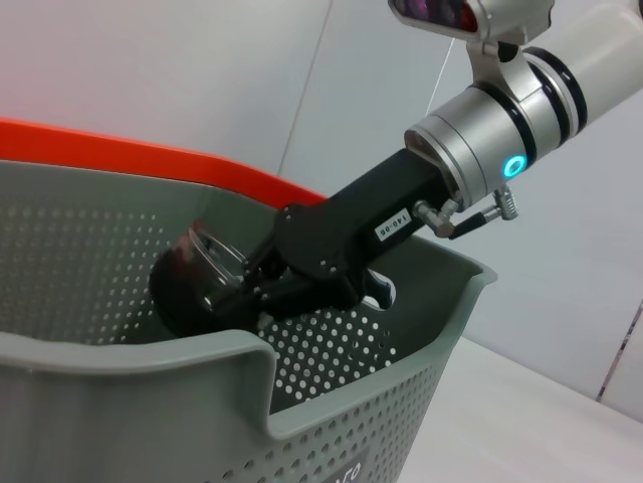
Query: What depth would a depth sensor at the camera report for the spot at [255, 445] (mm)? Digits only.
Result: 196
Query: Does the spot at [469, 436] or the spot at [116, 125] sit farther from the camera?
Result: spot at [469, 436]
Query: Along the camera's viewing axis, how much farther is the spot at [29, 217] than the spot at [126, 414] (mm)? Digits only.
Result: 243
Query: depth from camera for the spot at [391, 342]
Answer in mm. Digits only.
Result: 450
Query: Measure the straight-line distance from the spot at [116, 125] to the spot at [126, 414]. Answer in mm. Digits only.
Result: 362
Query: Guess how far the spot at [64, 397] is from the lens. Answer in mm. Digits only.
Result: 131
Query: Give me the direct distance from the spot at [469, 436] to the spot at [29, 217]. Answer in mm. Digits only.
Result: 457
